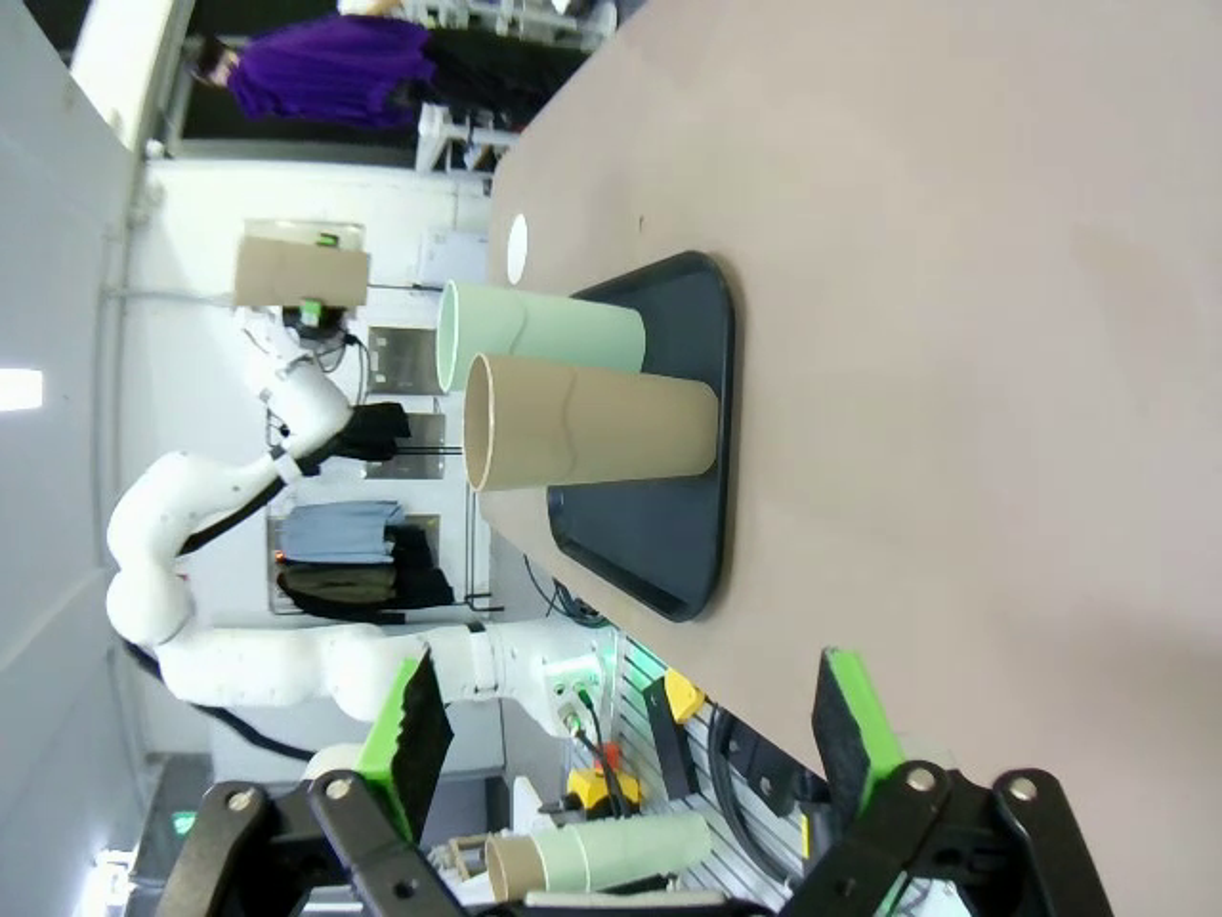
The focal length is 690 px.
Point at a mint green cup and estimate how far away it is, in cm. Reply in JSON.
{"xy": [485, 319], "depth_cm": 48.6}
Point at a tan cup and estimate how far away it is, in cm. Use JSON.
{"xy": [545, 421], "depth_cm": 39.2}
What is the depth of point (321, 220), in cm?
381.6
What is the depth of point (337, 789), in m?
0.096
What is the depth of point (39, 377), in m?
2.455
